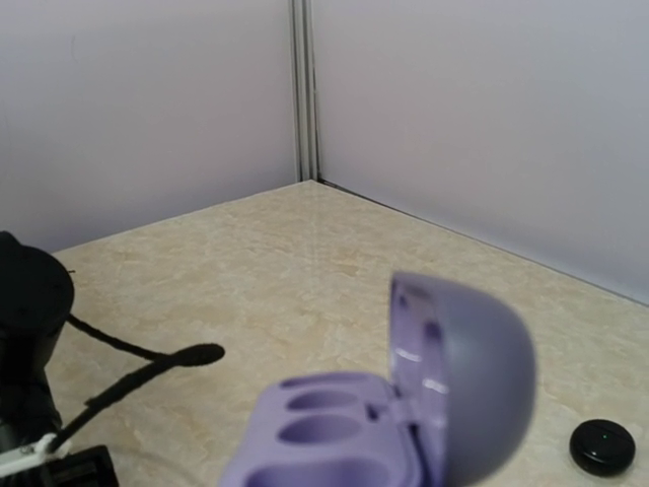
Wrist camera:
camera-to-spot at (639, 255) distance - 56.2 cm
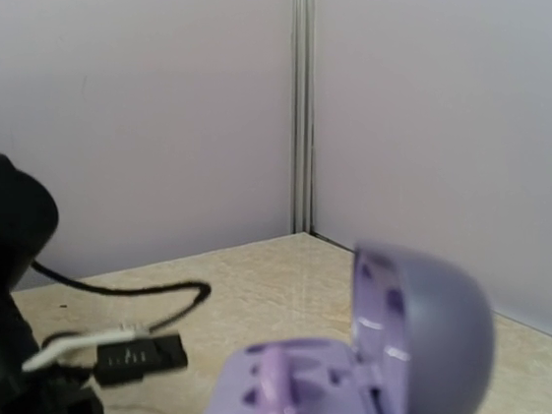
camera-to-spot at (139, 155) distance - 81.9 cm
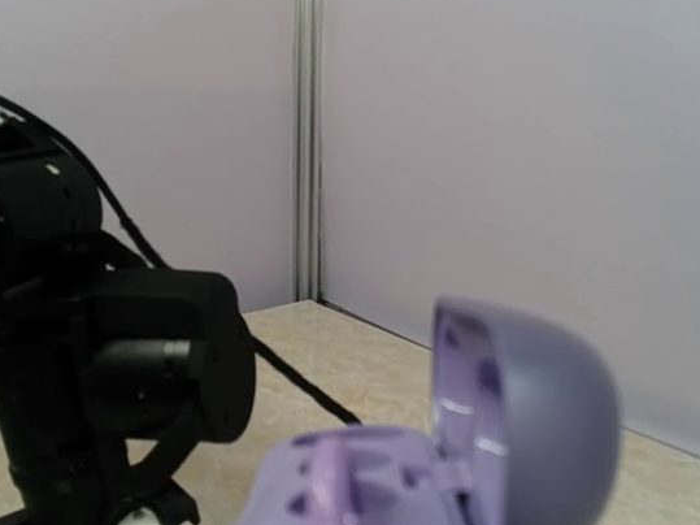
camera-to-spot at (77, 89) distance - 76.9 cm
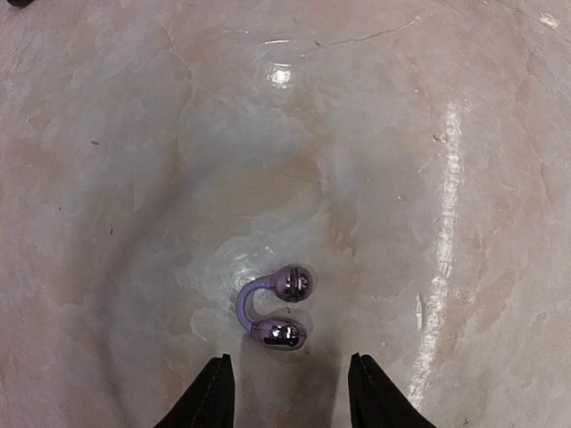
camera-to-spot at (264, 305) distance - 11.5 cm
